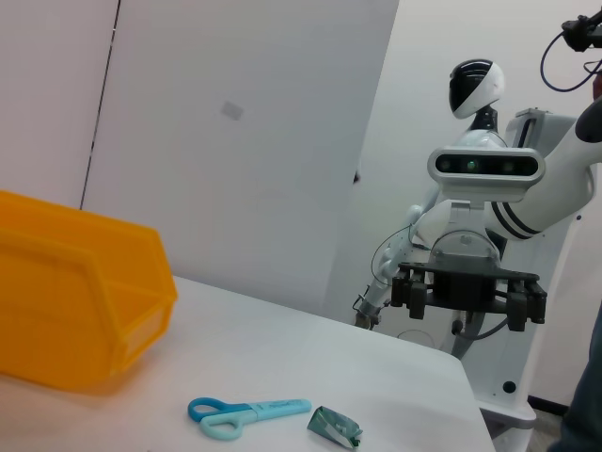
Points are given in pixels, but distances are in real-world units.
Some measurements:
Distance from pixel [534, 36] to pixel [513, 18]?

0.11 meters

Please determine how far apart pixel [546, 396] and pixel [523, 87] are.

1.41 meters

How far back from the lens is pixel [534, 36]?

2.36 meters

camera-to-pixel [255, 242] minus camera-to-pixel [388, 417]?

0.32 meters

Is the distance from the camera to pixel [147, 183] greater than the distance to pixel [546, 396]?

No

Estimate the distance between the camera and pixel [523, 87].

2.38 meters

